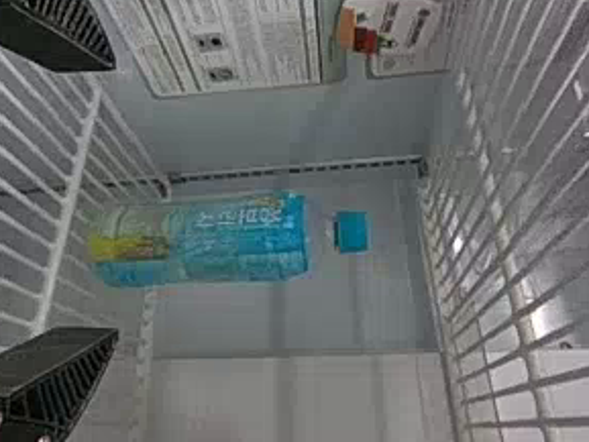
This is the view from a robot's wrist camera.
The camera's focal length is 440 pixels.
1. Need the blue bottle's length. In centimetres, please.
Approx. 15.8cm
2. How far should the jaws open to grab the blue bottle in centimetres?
Approx. 6.3cm
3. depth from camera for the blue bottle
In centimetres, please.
Approx. 30.6cm
